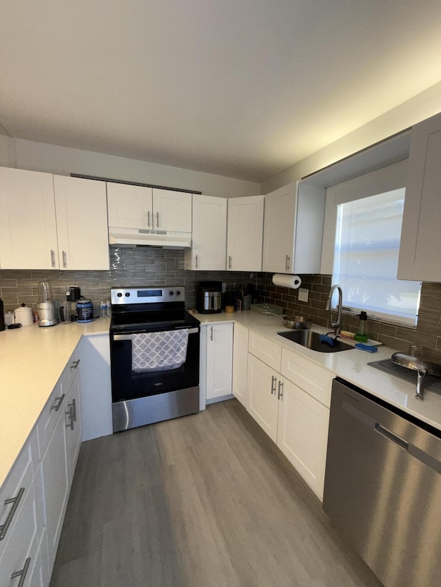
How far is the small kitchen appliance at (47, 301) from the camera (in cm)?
199.3
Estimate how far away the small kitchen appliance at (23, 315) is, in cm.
196.4
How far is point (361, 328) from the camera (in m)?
1.723
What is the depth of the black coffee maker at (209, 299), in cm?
258.2
